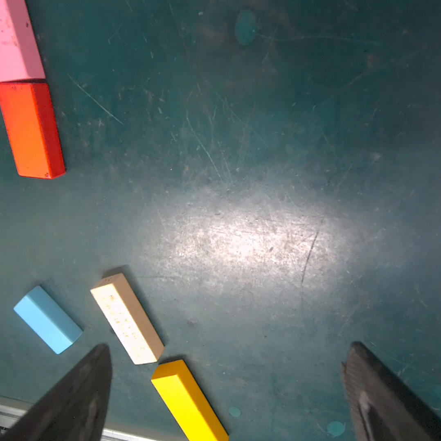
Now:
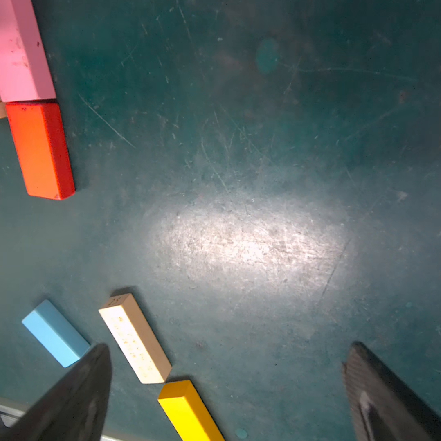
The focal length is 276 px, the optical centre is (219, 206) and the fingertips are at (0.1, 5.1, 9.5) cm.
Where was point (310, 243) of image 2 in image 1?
[293, 209]
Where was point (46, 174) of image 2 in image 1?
[36, 154]
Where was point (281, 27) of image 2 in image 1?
out of view
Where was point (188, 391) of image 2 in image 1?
[181, 371]
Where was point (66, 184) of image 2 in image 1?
[56, 164]
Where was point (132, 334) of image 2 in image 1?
[124, 313]
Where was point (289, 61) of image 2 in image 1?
[266, 32]
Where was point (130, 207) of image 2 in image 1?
[120, 184]
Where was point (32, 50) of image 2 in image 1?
[21, 30]
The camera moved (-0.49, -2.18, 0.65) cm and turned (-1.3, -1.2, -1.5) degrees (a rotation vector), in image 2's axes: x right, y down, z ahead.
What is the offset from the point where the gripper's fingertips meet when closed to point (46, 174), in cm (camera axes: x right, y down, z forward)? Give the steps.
In image 1: (36, 154)
Lens distortion: small
Without the rotation = (36, 154) rotated by (1.3, 1.2, 1.5) degrees = (45, 144)
Disparity in y = 144 - 174 = -30 px
Pixels from centre = 144 - 206 = -62 px
Depth = (focal length * move down - pixels from centre * move ahead) / disparity = (276 * (-2.18) - (-62) * 0.65) / (-30) = (-601.68 - (-40.3)) / (-30) = -561.38 / (-30) = 18.7 cm
Right of the camera ~ -11.8 cm
Down from the camera ~ -2.0 cm
Offset = (right, down, depth) - fingertips = (-11.8, -2.0, 18.7) - (0.1, 5.1, 9.5) = (-11.9, -7.1, 9.2) cm
Would closing now pinch that exact spot? no
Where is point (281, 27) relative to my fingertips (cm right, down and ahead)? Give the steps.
In image 1: out of view, so can't triangulate
Estimated depth ~ 13.4 cm
Right of the camera ~ 3.0 cm
Down from the camera ~ -8.1 cm
Offset = (right, down, depth) - fingertips = (3.0, -8.1, 13.4) - (0.1, 5.1, 9.5) = (2.9, -13.2, 3.9) cm
Would closing now pinch that exact spot? no
